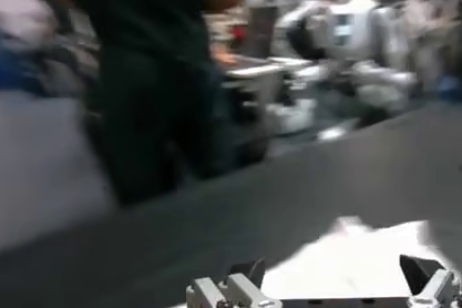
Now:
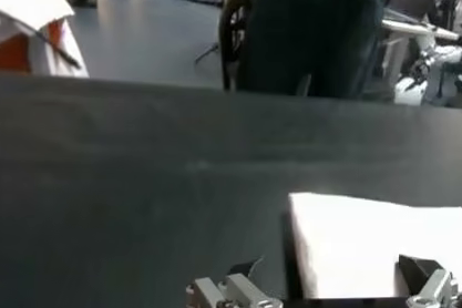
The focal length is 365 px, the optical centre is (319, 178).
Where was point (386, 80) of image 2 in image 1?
[261, 118]
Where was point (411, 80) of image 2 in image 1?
[285, 107]
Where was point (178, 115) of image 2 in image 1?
[14, 277]
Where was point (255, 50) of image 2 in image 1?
[113, 147]
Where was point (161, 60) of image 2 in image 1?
[35, 170]
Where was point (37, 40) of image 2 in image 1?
out of view
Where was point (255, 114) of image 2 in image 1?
[97, 241]
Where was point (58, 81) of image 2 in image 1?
out of view
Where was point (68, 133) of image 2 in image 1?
out of view
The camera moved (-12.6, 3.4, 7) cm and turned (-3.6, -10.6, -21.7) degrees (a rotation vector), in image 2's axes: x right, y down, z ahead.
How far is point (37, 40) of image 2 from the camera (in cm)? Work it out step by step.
Match in image 1: out of view, so can't triangulate
Depth ≈ 86.5 cm
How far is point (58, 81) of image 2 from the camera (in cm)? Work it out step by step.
Match in image 1: out of view, so can't triangulate
Depth ≈ 43.0 cm
